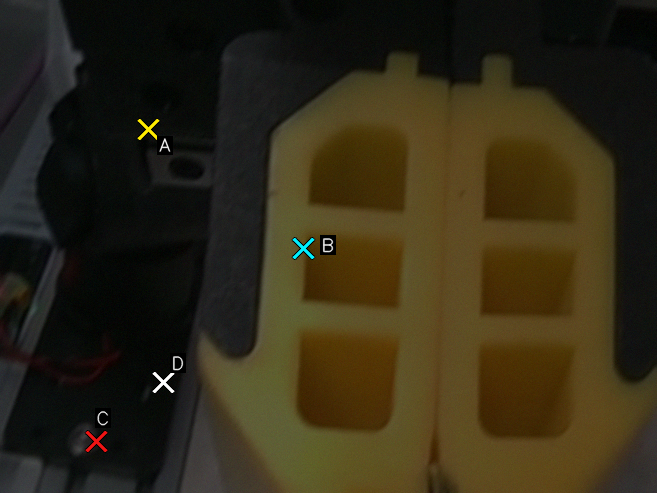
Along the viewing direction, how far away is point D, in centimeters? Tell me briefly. Estimated at 46.9 centimetres.
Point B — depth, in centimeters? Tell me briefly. Close to 10.2 centimetres.
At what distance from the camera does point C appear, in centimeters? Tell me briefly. 44.0 centimetres.
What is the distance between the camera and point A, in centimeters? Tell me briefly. Roughly 14.8 centimetres from the viewpoint.
